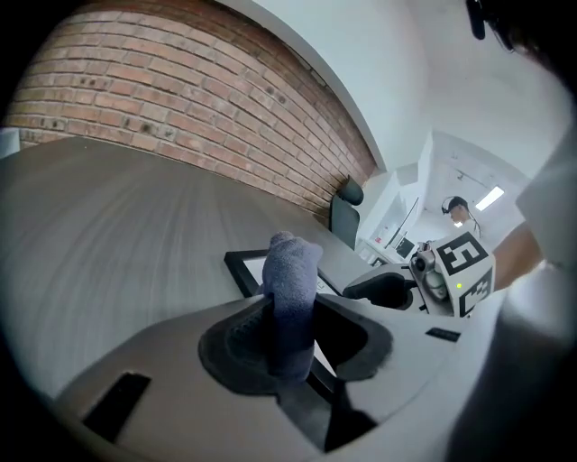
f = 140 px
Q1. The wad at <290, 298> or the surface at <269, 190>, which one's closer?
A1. the wad at <290, 298>

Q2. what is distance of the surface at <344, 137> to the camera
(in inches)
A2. 31.2 inches

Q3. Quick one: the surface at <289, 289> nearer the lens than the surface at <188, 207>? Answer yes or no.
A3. yes

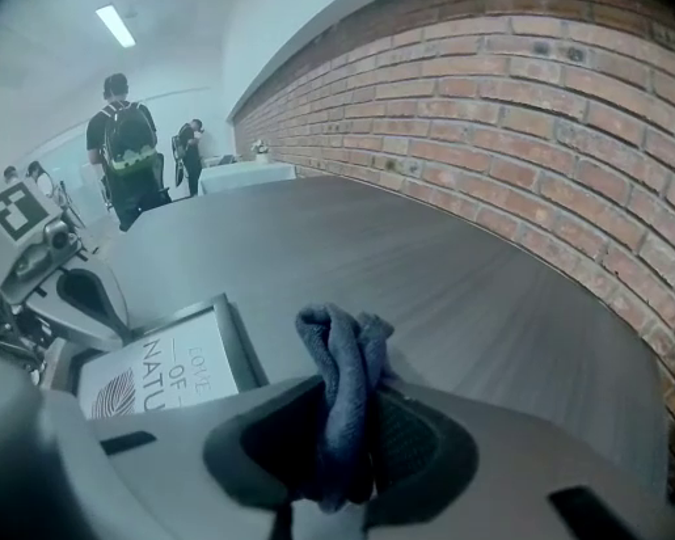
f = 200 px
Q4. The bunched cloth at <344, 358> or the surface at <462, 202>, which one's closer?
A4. the bunched cloth at <344, 358>

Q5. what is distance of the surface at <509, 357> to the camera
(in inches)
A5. 5.9 inches

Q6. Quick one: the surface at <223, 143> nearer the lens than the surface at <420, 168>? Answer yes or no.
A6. no

